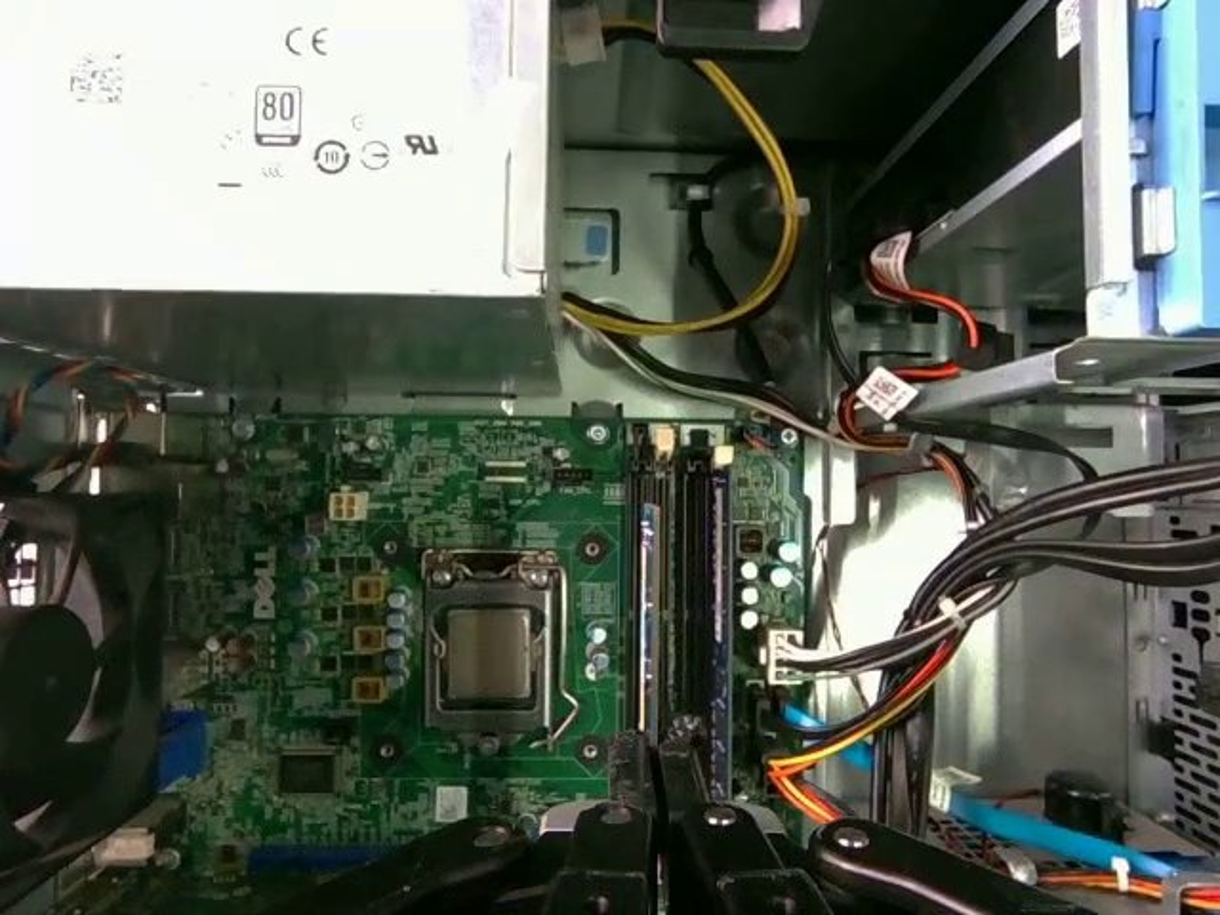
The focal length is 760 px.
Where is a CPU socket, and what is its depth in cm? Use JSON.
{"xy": [492, 601], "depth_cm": 27.6}
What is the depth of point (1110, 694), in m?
0.31
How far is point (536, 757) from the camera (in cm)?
28.0
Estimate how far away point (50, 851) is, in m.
0.18
